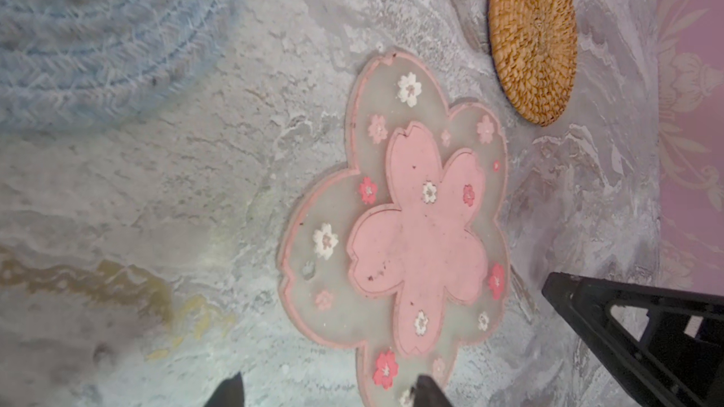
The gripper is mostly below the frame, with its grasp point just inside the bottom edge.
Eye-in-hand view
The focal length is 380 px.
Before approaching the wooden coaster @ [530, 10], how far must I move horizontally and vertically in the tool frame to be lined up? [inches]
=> right by 4.9 inches and up by 2.8 inches
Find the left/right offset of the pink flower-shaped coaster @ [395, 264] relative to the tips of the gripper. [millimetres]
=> right by 31 millimetres
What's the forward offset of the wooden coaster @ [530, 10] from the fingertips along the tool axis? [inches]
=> roughly 7.3 inches
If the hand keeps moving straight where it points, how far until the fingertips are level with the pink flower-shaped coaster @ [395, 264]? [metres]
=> roughly 0.073 metres
